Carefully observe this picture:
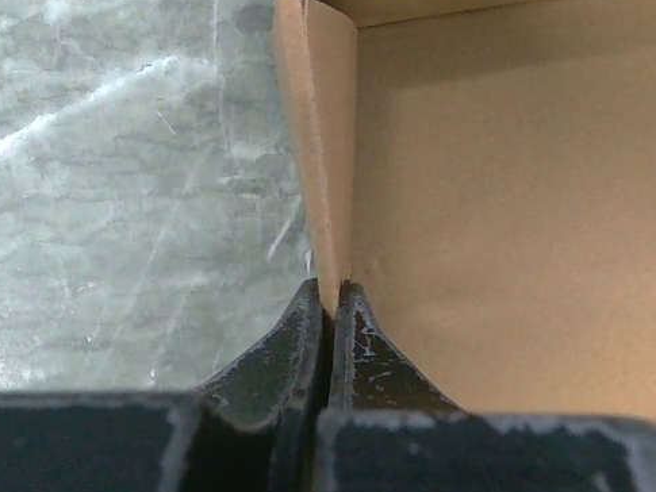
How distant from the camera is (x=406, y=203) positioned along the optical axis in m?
0.193

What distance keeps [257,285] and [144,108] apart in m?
0.067

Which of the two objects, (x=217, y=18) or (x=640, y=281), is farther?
(x=640, y=281)

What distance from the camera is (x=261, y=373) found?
0.287 ft

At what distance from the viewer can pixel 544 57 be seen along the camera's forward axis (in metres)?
0.192

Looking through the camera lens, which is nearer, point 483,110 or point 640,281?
point 483,110

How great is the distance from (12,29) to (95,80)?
0.087 ft

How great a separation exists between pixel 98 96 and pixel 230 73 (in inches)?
1.61

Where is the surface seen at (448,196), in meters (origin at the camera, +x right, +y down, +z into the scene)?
(0.041, -0.017, 0.195)

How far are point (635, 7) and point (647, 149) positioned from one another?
51 millimetres

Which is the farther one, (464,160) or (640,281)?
(640,281)

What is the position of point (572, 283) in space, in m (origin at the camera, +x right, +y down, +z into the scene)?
(0.090, 0.014, 0.210)

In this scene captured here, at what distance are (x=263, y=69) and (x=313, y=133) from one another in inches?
3.01

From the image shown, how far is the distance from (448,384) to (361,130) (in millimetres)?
96

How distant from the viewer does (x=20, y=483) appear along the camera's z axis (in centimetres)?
3.2

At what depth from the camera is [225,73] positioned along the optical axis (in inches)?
7.32

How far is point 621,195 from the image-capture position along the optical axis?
20.8 centimetres

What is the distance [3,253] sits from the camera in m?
0.185

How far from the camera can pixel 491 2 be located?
177mm

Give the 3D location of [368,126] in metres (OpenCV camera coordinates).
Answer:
(0.013, -0.038, 0.186)

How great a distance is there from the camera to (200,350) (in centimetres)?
20.1
